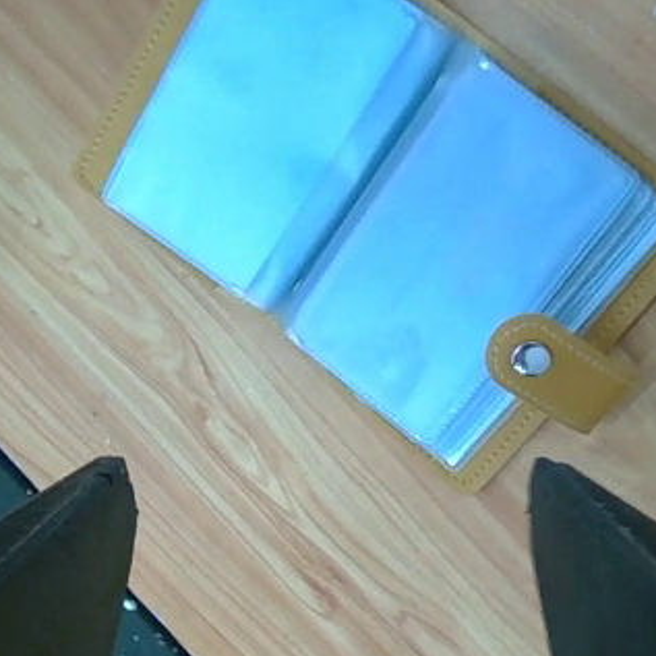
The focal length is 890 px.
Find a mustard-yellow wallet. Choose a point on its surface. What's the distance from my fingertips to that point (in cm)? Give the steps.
Where the fingertips would meet: pixel (296, 481), depth ≈ 14.9 cm
Mustard-yellow wallet: pixel (332, 150), depth ≈ 24.6 cm
Ahead = object depth - fingertip depth = 24.6 - 14.9 = 9.7 cm
Right of the fingertips ≈ 0.6 cm
Down from the fingertips ≈ -8.0 cm
Total distance = sqrt(ahead^2 + right^2 + down^2) = sqrt(9.7^2 + 0.6^2 + (-8.0)^2) = 12.6 cm
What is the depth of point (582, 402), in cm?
22.6
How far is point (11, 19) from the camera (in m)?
0.295
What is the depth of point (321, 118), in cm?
24.4
